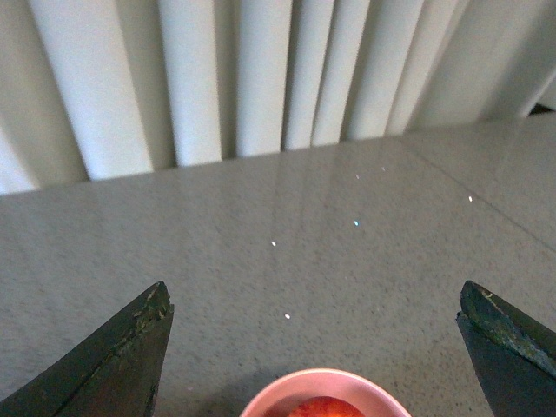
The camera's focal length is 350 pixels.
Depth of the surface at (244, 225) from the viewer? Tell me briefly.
Roughly 45.4 cm from the viewpoint.

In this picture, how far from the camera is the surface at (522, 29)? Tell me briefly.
Depth: 67.4 cm.

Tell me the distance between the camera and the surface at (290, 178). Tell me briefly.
Roughly 54.9 cm from the viewpoint.

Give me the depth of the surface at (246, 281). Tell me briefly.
The surface at (246, 281) sits about 37.8 cm away.

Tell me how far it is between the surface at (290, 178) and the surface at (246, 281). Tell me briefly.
Looks like 22.1 cm.

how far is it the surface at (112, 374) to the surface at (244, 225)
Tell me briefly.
Roughly 38.4 cm in a straight line.

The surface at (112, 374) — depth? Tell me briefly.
That's 7.0 cm.

